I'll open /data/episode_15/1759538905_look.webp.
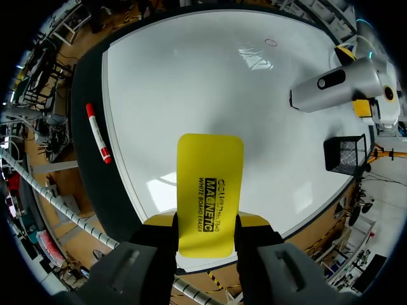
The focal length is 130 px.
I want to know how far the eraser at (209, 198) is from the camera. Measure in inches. Approximately 3.7 inches.
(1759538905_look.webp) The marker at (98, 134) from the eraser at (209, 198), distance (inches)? They're about 9.6 inches apart.
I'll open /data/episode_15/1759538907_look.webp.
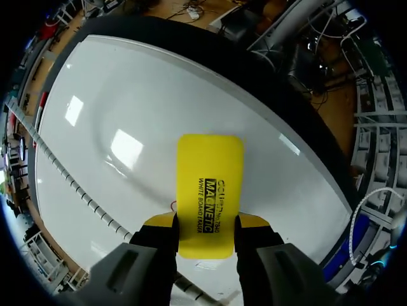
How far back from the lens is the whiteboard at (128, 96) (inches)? That's 5.2 inches.
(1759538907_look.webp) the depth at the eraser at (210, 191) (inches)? Its depth is about 3.7 inches.
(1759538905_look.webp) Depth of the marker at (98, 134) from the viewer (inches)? Somewhere near 7.6 inches.
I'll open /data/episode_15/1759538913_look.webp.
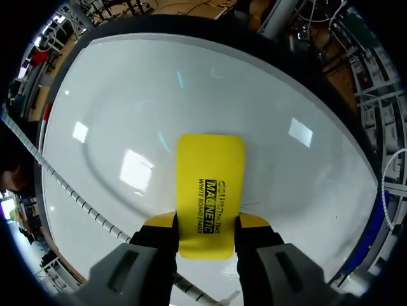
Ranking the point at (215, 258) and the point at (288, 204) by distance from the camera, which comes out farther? That's the point at (288, 204).
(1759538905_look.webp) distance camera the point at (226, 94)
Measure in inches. 8.0 inches.
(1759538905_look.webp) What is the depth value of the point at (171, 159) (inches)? 8.1 inches, roughly.
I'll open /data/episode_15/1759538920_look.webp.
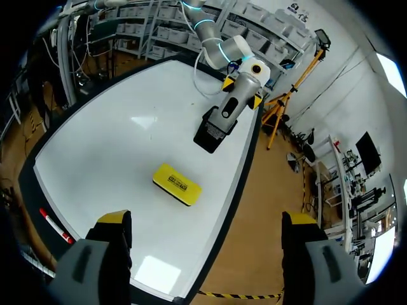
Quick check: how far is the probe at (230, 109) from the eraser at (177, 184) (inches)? Around 7.9 inches, point to point.
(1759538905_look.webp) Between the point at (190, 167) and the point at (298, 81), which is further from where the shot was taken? The point at (298, 81), by depth.
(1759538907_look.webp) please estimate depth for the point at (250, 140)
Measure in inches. Around 5.8 inches.
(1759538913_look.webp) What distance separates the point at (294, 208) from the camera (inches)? It's roughly 4.8 inches from the lens.
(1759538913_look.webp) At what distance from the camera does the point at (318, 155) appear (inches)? Close to 4.8 inches.
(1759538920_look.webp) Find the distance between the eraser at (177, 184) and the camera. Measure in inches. Looks like 11.1 inches.
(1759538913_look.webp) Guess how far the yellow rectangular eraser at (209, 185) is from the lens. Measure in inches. Around 3.7 inches.
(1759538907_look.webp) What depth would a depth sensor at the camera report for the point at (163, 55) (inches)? Roughly 5.1 inches from the viewpoint.
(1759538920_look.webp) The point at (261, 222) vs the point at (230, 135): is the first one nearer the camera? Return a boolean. False
